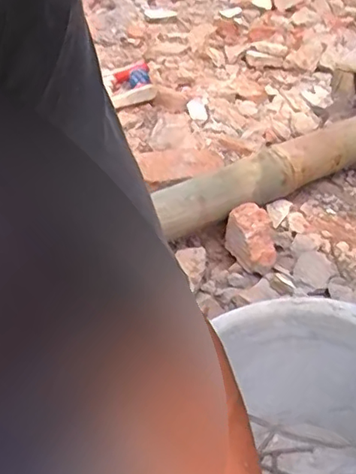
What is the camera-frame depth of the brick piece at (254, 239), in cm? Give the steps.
Edges: (250, 203), (250, 273)
True size across the view ~ 10.2 cm
Size in pixels = 273 - 203 = 70 px
Focal length ~ 550 px
Depth = focal length * true size / size in pixels = 550 * 10.2 / 70 = 80.1 cm
